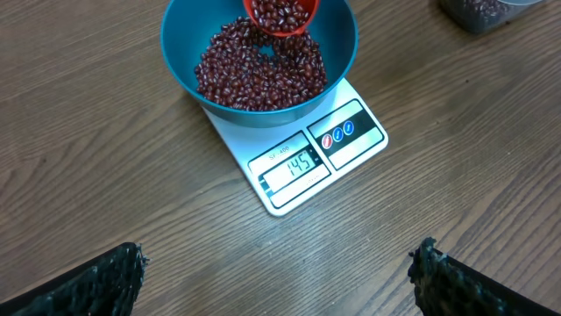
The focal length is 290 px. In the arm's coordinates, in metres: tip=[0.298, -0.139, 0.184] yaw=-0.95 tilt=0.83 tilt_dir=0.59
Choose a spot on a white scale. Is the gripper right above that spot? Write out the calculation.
White scale: at (294, 156)
Where the gripper would land: (274, 266)
Offset right in the image ≈ 0.018 m
Offset up in the image ≈ 0.105 m
Image right, in the arm's axes = (cos(yaw), sin(yaw)) = (cos(-0.95), sin(-0.95)) = (0.582, -0.813)
Image up, in the arm's axes = (-sin(yaw), cos(yaw)) = (0.813, 0.582)
Move = offset right × image right + offset up × image up = 0.018 × (0.582, -0.813) + 0.105 × (0.813, 0.582) = (0.096, 0.046) m
New position = tip + move = (0.298, -0.139) + (0.096, 0.046) = (0.394, -0.093) m
Distance to move = √(0.096² + 0.046²) = 0.106 m
Lined up (within 0.02 m)? 0.106 ≥ 0.02, so no
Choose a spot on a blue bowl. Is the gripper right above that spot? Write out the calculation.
Blue bowl: at (194, 17)
Where the gripper would land: (274, 266)
Offset right in the image ≈ -0.081 m
Offset up in the image ≈ 0.220 m
Image right, in the arm's axes = (cos(yaw), sin(yaw)) = (cos(-0.95), sin(-0.95)) = (0.582, -0.813)
Image up, in the arm's axes = (-sin(yaw), cos(yaw)) = (0.813, 0.582)
Move = offset right × image right + offset up × image up = -0.081 × (0.582, -0.813) + 0.220 × (0.813, 0.582) = (0.132, 0.194) m
New position = tip + move = (0.298, -0.139) + (0.132, 0.194) = (0.430, 0.055) m
Distance to move = √(0.132² + 0.194²) = 0.235 m
Lined up (within 0.02 m)? 0.235 ≥ 0.02, so no
